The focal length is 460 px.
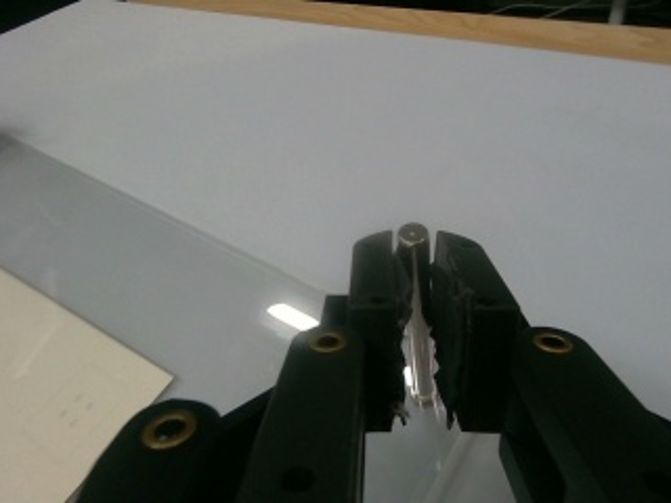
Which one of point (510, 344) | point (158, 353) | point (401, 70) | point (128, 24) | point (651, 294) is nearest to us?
point (510, 344)

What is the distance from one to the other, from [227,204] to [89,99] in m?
0.19

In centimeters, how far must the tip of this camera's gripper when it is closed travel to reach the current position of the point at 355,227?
8.2

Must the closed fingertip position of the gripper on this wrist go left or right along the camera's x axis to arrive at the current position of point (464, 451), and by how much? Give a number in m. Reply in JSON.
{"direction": "right", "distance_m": 0.019}

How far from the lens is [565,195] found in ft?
0.59

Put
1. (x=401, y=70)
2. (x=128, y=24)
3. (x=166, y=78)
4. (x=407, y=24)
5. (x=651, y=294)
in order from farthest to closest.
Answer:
(x=128, y=24) > (x=407, y=24) > (x=166, y=78) > (x=401, y=70) > (x=651, y=294)

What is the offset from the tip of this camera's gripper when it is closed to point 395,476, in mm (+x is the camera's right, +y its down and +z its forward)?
(-1, 53, 12)

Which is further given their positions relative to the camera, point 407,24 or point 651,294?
point 407,24

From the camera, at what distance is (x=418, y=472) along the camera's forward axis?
0.12 m

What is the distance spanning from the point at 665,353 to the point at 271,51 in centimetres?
30.5

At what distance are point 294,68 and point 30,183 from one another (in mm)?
171

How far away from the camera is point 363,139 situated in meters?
0.23

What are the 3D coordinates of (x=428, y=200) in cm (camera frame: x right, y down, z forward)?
(4.0, -2.2, 19.3)

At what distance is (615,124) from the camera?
0.669 feet

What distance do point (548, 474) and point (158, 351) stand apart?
143 millimetres

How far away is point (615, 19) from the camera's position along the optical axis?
1.37 meters

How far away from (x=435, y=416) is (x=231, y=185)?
0.15m

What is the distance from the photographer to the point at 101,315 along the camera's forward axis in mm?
185

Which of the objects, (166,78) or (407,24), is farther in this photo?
(407,24)

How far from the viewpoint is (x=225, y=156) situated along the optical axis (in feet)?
0.81

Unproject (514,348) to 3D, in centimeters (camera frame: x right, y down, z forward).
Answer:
(2.8, 1.5, 7.0)

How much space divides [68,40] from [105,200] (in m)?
0.28

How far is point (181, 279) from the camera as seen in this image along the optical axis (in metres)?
0.19

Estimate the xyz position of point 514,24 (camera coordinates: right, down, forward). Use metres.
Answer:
(0.138, -0.175, 0.339)

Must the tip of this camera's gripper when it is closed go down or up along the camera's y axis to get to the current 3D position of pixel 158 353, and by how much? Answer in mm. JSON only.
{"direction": "down", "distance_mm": 28}

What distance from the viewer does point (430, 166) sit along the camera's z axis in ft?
0.68

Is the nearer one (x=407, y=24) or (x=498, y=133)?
(x=498, y=133)
